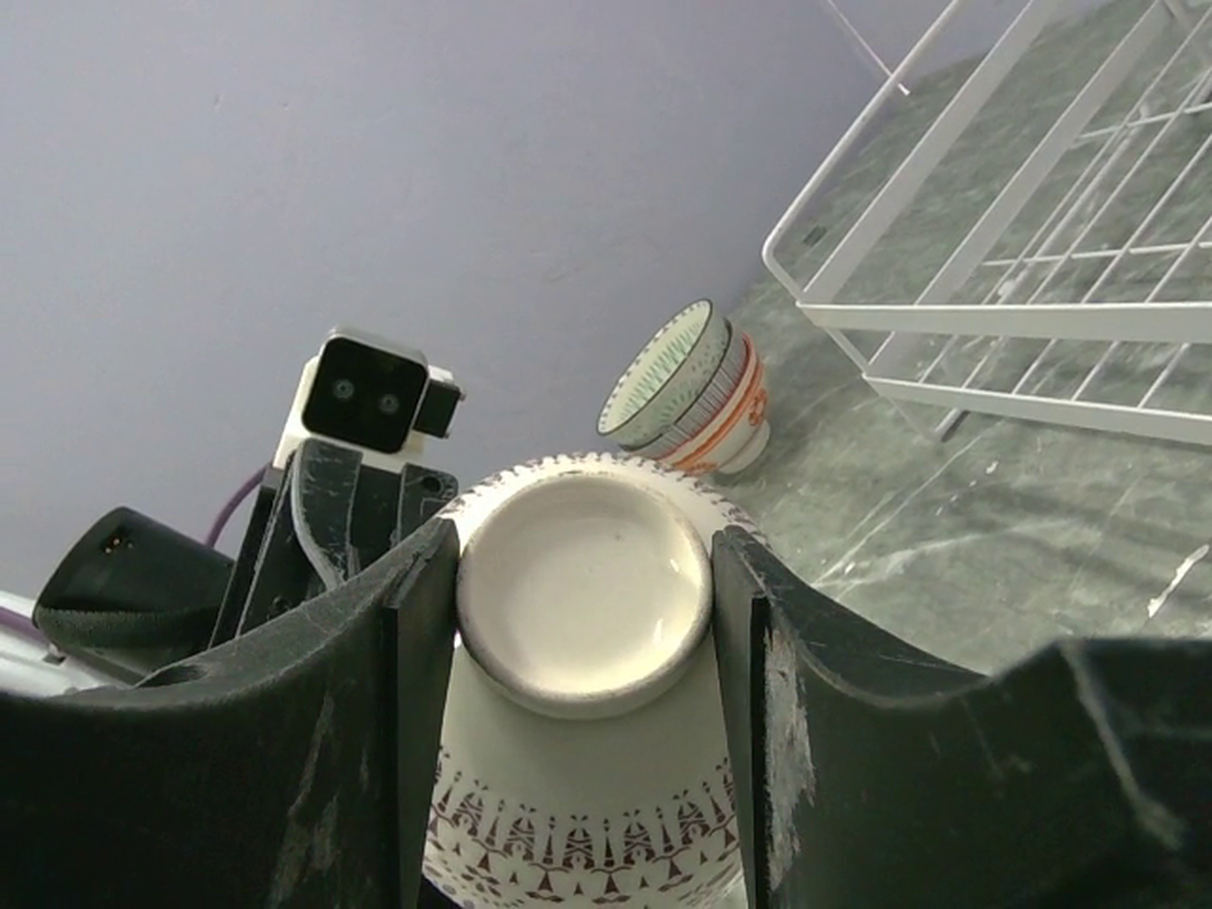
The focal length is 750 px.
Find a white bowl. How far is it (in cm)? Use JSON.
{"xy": [570, 813], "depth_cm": 13.6}
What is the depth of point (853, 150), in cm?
75.0
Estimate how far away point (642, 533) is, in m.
0.155
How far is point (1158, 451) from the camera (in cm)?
28.6
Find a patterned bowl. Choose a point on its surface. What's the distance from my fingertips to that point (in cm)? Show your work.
Where the fingertips would meet: pixel (604, 533), depth ≈ 14.9 cm
Patterned bowl: pixel (692, 360), depth ≈ 45.5 cm
Forward = object depth - fingertip depth = 45.5 - 14.9 = 30.6 cm
Right of the fingertips ≈ 4.7 cm
Down from the fingertips ≈ -7.1 cm
Straight-line distance = √(forward² + right² + down²) = √(30.6² + 4.7² + (-7.1)²) = 31.8 cm
